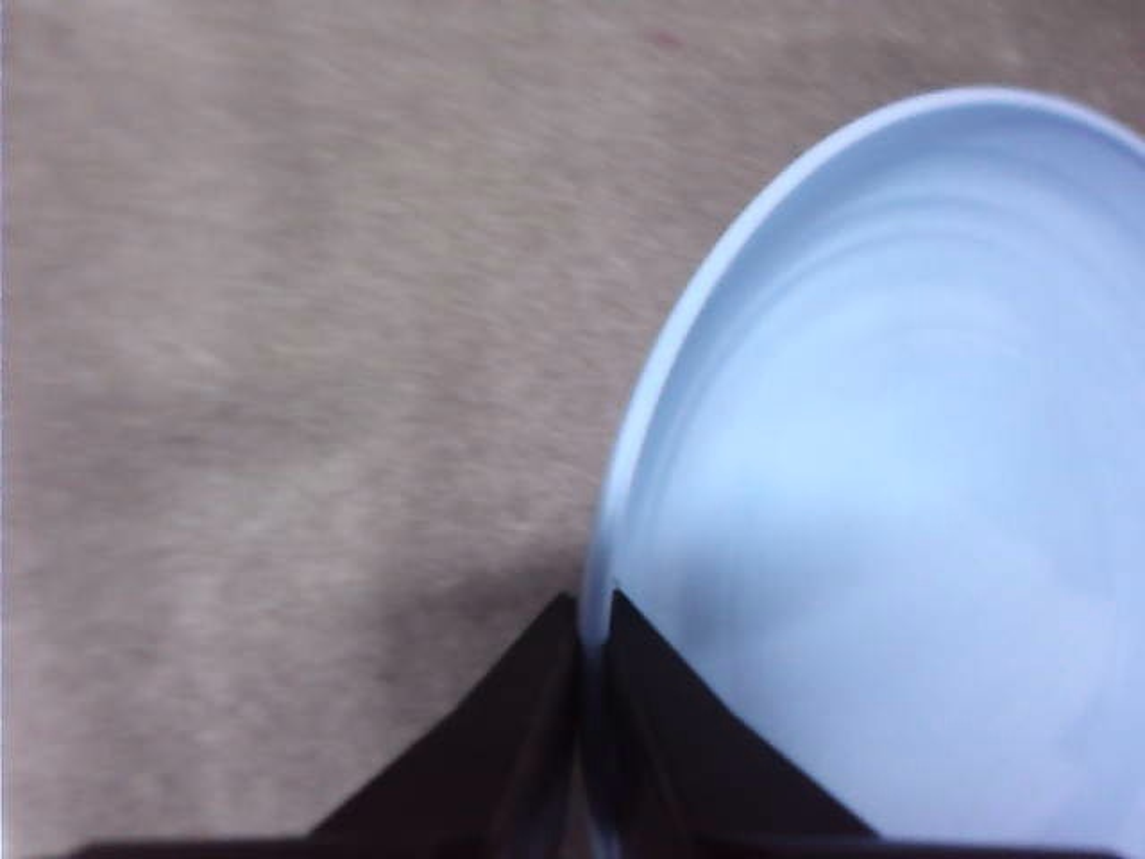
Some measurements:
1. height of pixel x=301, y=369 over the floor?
0mm
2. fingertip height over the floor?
27mm
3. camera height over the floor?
148mm
